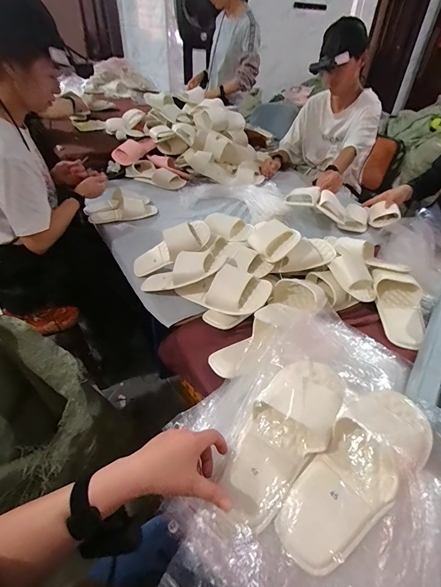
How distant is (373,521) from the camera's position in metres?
0.393

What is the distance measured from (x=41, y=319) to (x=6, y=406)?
29.9 cm

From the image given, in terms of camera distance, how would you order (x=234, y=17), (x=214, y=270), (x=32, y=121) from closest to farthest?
(x=214, y=270) → (x=32, y=121) → (x=234, y=17)

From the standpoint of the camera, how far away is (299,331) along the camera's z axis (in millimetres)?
590

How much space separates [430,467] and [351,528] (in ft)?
0.502

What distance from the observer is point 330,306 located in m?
0.766

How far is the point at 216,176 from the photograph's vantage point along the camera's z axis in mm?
1432

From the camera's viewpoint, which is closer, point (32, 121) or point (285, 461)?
point (285, 461)

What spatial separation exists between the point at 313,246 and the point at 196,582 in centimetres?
73.1

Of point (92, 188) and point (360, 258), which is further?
point (92, 188)

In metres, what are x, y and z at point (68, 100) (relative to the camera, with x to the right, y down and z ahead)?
(-0.682, -0.865, 1.397)

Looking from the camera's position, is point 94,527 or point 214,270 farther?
point 214,270

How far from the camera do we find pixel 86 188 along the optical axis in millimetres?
1007

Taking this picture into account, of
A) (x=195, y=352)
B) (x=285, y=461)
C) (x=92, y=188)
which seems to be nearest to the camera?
(x=285, y=461)

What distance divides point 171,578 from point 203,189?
1.234 m

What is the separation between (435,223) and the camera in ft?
3.777

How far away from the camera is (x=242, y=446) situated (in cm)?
46.4

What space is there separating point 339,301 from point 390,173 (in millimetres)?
1471

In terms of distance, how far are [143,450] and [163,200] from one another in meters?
1.089

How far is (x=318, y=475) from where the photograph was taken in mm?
433

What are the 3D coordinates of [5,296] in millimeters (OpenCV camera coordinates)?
(-799, 11, 1158)

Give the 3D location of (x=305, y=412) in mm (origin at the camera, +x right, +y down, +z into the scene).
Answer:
(127, 178, 464)

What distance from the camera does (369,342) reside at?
2.180ft
